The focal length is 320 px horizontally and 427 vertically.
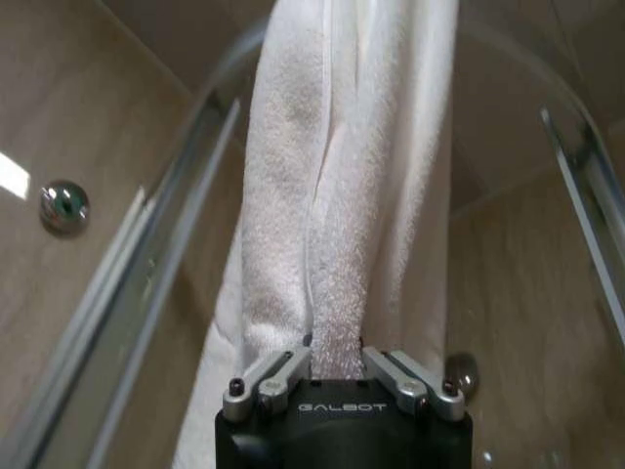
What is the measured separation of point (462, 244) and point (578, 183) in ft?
1.996

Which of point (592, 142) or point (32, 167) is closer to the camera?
point (592, 142)

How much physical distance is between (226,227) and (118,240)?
0.299 metres

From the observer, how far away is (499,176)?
0.998 meters

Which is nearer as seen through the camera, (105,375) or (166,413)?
(105,375)

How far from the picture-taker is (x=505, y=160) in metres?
0.962

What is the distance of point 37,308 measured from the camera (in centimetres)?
64.9

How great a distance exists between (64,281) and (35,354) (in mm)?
118

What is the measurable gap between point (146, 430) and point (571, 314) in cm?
102.6

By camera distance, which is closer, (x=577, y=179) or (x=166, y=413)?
(x=577, y=179)

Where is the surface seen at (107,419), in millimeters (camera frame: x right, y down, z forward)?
(-196, 129, 301)

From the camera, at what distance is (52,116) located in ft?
2.514

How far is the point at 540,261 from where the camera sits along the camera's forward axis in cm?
86.7

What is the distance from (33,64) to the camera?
0.771 metres

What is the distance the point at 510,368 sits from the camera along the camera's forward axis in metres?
0.825

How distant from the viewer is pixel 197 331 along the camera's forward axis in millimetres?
847

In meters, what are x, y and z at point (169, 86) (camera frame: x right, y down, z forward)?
(-0.462, -0.365, 1.014)

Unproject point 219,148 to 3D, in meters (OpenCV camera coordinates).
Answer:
(-0.148, -0.107, 0.498)

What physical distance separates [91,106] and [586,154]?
108.5 centimetres

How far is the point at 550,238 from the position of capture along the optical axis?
86.9cm

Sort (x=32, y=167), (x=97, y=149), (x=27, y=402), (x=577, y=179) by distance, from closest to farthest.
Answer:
(x=577, y=179) < (x=27, y=402) < (x=32, y=167) < (x=97, y=149)

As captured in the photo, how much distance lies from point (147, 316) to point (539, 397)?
2.836 feet

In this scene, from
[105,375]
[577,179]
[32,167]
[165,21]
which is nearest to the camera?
[105,375]
